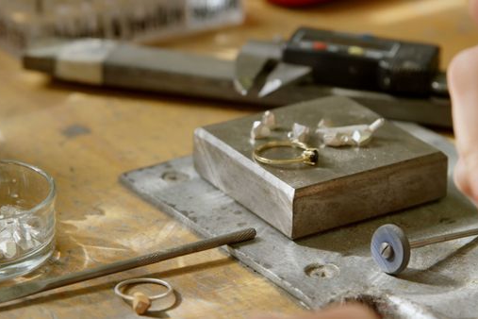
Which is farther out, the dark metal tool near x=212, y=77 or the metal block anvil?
the dark metal tool
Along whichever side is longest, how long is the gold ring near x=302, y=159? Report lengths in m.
0.021 m
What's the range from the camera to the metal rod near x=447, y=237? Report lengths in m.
0.527 m
